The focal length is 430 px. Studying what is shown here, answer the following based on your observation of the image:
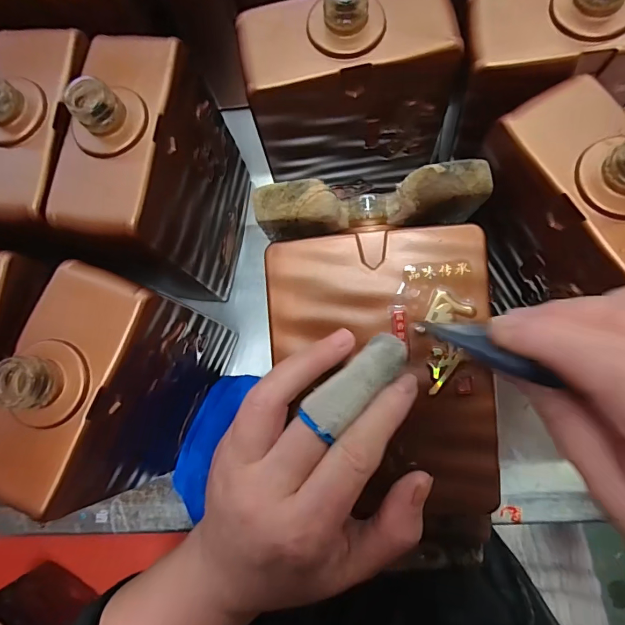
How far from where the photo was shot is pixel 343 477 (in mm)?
174

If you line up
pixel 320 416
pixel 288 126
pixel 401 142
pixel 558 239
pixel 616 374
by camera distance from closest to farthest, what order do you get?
pixel 616 374 < pixel 320 416 < pixel 558 239 < pixel 288 126 < pixel 401 142

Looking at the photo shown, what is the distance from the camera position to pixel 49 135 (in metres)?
0.222

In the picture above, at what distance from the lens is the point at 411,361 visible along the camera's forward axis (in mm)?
214

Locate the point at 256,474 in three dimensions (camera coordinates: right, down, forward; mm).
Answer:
(-24, 71, 185)

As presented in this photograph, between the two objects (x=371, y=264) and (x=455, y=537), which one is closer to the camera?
(x=371, y=264)

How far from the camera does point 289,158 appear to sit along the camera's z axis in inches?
10.86

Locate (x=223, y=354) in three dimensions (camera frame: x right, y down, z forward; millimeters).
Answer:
(-66, 31, 317)

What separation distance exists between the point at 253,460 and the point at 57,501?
0.089 m

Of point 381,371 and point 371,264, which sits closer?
point 381,371

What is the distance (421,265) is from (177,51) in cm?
16.9

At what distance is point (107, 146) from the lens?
215 millimetres

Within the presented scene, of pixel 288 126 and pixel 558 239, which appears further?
pixel 288 126

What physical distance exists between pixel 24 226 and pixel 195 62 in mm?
182

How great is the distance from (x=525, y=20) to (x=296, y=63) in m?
0.114

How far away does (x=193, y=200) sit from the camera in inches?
10.17

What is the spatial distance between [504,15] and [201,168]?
18.1cm

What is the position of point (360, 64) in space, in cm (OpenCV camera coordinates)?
(2.4, -12.3, 21.2)

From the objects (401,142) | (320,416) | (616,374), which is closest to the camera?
(616,374)

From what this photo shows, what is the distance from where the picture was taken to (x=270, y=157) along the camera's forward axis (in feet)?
0.896

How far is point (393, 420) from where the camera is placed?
0.186 metres

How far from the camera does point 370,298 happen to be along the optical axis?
8.53 inches

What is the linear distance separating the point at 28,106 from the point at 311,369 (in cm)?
19.7
